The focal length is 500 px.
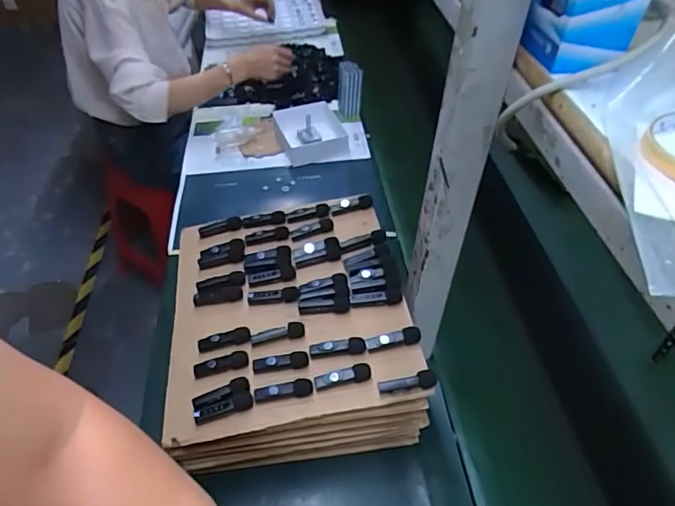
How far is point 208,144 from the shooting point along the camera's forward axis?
1.107 meters

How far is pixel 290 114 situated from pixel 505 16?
77.9cm

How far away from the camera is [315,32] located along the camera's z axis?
1.433 m

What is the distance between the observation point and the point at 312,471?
0.632 metres

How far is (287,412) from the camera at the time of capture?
21.56 inches

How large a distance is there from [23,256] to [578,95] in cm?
210.6

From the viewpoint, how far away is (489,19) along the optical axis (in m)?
0.379

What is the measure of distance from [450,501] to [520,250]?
37.9cm

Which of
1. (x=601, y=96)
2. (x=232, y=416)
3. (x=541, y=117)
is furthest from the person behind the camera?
(x=232, y=416)

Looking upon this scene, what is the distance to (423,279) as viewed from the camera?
59.3 centimetres

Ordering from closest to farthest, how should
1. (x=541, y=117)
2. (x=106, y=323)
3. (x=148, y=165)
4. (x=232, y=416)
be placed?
(x=541, y=117) < (x=232, y=416) < (x=148, y=165) < (x=106, y=323)

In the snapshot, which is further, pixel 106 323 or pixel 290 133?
pixel 106 323

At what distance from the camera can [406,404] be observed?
55.7cm

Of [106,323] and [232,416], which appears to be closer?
[232,416]

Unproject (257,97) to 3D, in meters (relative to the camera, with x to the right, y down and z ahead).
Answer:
(-0.196, -0.380, 1.225)

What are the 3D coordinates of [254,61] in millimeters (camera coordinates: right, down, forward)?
(-176, -405, 1059)

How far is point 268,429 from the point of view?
0.548m

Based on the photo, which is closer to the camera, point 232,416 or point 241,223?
point 232,416

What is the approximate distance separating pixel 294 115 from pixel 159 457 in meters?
0.864

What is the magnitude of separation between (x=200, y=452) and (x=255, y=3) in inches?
47.22

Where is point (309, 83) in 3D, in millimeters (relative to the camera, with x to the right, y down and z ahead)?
(-69, -406, 1201)

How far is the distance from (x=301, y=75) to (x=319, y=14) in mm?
405

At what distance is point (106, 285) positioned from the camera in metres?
1.770
